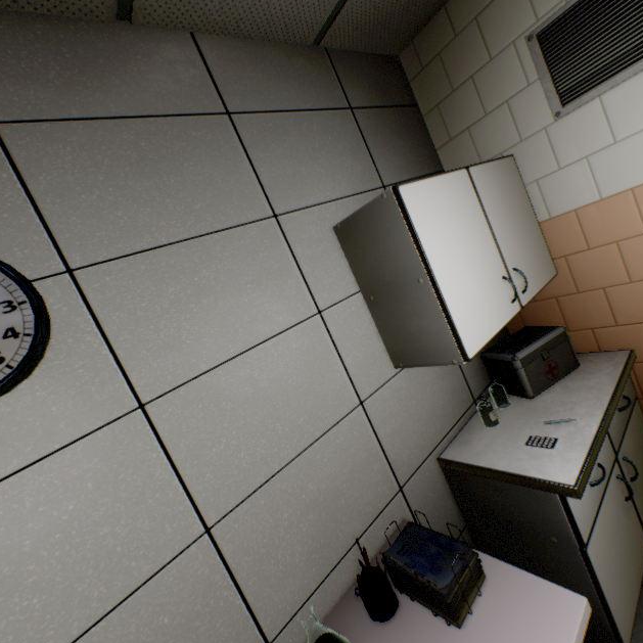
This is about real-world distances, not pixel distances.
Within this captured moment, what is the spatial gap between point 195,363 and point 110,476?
42cm

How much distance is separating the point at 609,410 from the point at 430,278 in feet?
3.73

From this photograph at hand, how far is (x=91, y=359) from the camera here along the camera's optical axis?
3.38ft

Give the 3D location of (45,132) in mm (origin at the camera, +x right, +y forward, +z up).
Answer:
(-899, 1058, 615)

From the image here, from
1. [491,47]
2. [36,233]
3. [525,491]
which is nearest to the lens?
[36,233]

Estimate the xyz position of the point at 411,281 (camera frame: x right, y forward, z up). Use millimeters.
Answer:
(393, 1431, 174)

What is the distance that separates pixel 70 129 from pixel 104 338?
2.37 feet

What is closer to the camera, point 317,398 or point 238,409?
point 238,409

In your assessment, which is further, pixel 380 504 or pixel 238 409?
pixel 380 504

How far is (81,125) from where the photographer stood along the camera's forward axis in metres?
1.12

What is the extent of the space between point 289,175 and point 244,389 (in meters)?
1.03

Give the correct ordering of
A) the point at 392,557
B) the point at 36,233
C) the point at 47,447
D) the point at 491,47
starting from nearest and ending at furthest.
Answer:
the point at 47,447 → the point at 36,233 → the point at 392,557 → the point at 491,47

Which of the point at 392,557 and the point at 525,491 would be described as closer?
the point at 392,557

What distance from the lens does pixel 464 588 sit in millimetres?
1108

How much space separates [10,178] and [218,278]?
0.67 metres

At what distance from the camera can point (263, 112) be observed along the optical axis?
1.55 meters

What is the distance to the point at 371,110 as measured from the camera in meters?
2.01

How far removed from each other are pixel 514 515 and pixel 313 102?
2300 millimetres

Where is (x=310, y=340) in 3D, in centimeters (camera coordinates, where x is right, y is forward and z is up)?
(-5, 149, -9)

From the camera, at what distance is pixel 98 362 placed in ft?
3.41

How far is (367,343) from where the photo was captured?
1.68 meters

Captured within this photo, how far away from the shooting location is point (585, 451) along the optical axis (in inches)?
55.3

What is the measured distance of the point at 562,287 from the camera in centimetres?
211
